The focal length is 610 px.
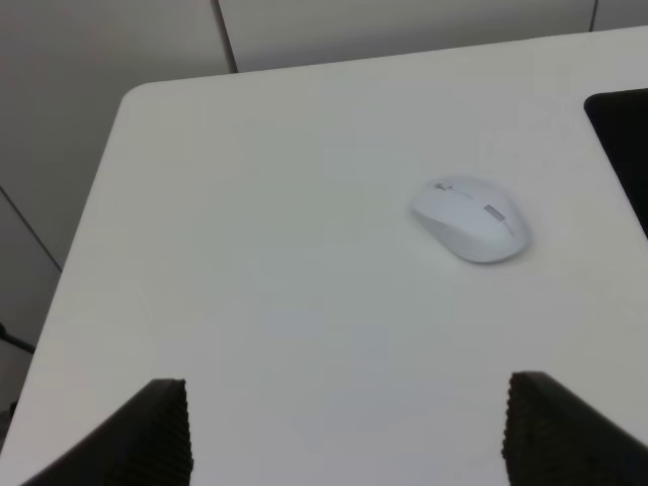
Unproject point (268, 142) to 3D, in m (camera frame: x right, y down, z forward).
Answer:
(-0.057, -0.099, 0.577)

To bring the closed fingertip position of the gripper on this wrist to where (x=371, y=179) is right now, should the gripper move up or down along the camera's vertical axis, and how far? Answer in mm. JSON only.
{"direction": "up", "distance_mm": 89}

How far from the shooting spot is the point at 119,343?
44.7cm

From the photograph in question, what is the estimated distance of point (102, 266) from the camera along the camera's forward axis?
1.629 feet

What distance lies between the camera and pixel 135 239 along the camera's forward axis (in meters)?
0.512

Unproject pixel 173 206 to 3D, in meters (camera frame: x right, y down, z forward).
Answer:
(-0.136, -0.036, 0.534)

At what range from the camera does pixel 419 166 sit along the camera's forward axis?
0.537 metres

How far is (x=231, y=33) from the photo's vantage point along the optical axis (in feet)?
2.117

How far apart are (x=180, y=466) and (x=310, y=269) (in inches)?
14.13

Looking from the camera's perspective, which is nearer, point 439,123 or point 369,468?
point 369,468

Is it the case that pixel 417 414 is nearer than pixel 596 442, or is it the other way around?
pixel 596 442

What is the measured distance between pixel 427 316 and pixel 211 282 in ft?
0.550

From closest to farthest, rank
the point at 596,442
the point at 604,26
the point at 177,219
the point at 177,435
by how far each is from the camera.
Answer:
the point at 596,442 → the point at 177,435 → the point at 177,219 → the point at 604,26

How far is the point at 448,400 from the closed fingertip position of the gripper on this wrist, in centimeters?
28.8

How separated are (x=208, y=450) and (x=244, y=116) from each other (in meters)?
0.334

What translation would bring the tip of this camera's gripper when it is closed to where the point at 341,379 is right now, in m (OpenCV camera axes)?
(0.004, 0.058, 0.288)

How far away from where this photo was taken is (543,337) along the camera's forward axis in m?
0.417

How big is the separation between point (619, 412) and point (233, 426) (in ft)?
0.786

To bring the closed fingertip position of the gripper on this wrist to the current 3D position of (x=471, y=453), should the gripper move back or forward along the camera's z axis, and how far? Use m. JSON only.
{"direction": "forward", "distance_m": 0.247}

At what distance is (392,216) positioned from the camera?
0.502m

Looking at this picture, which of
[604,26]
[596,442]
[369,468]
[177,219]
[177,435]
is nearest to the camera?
[596,442]

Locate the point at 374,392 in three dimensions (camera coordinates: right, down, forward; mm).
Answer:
(29, 95, 403)

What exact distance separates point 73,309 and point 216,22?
335 millimetres

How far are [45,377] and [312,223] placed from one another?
0.227 m

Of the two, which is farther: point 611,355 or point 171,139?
point 171,139

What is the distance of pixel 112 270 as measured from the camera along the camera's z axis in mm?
492

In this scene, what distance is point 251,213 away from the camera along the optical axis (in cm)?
52.0
